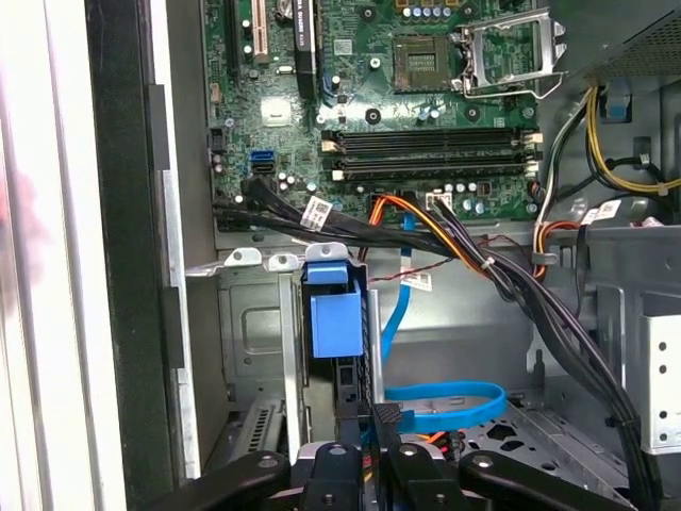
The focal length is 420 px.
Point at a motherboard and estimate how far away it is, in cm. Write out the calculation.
Location: (336, 103)
Opposite edges: (209, 110), (535, 110)
Span in pixels = 535 - 209 = 326 px
Physical span: about 24.2 cm
Distance from the camera = focal length * physical span / span in pixels = 420 * 24.2 / 326 = 31.2 cm
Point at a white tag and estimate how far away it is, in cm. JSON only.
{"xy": [317, 210], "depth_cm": 24.1}
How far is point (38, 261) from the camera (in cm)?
15.5
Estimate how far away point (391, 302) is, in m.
0.34
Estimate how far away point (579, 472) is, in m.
0.23
